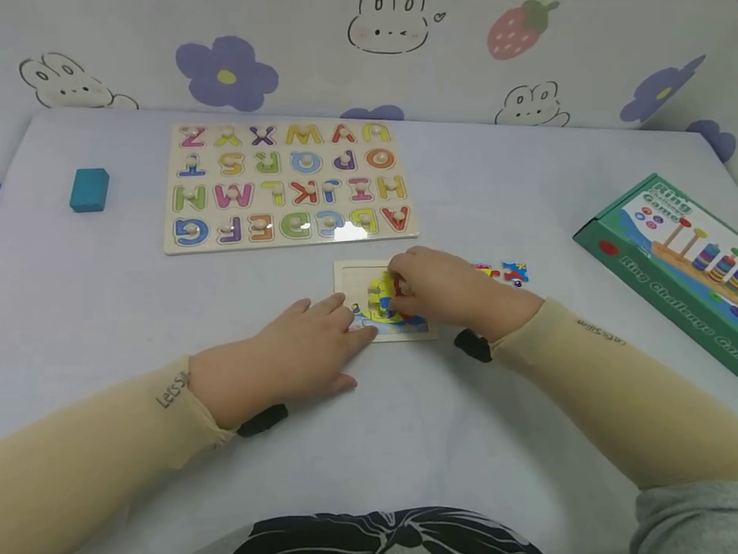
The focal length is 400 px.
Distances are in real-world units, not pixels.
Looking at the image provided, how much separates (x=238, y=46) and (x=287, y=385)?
44.7 cm

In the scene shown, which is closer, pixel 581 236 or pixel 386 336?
pixel 386 336

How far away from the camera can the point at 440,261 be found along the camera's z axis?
36.7cm

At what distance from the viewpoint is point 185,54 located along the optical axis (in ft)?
1.604

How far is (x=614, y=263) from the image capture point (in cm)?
49.7

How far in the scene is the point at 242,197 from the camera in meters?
0.500

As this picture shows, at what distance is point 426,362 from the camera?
427 millimetres

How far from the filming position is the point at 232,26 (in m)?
0.465

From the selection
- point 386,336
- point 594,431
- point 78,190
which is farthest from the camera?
point 78,190

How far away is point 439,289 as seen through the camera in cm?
35.3

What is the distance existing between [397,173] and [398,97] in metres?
0.157

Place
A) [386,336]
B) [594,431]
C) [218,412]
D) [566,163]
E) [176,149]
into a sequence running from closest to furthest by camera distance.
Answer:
1. [218,412]
2. [594,431]
3. [386,336]
4. [176,149]
5. [566,163]

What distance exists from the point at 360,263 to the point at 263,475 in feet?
0.842

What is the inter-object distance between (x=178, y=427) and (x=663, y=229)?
0.557 metres

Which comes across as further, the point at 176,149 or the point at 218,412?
the point at 176,149

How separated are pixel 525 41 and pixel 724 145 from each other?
0.413m

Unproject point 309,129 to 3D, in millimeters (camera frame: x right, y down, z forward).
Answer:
(-84, -231, 567)

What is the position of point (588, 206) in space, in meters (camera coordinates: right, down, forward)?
(0.346, -0.124, 0.621)

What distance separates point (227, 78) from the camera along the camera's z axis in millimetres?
518

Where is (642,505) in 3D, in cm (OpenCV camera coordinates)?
(19.5, 18.1, 28.0)

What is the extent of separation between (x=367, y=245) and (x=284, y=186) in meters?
0.139

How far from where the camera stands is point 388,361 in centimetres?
42.1

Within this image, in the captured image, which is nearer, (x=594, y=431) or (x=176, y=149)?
(x=594, y=431)
